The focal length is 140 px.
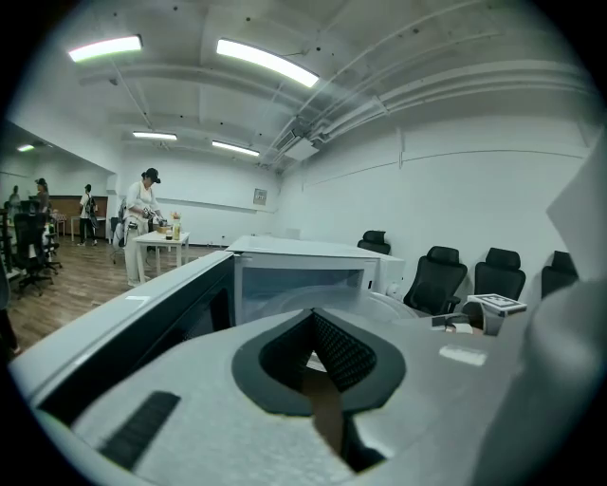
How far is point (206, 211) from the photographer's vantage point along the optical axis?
13.731 ft

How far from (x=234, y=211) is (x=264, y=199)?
115.9 centimetres

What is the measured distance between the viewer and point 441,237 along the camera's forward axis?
1247 mm

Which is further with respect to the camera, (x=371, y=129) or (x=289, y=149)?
(x=289, y=149)

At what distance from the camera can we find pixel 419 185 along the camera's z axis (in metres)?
1.464

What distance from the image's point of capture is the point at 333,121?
2.250 meters

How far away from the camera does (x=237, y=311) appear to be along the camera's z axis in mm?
244

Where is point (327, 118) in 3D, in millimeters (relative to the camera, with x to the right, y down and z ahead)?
(388, -2365, 2248)

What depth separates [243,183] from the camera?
465.8 centimetres

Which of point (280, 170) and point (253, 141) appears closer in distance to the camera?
point (253, 141)

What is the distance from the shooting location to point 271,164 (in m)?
4.769

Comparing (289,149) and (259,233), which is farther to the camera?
(259,233)

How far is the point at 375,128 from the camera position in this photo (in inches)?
78.59

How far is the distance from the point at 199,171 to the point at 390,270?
564.3 cm

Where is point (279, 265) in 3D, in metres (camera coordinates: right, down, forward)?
(-0.054, 0.046, 0.268)

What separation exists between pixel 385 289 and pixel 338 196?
2585mm

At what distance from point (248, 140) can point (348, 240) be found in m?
3.864
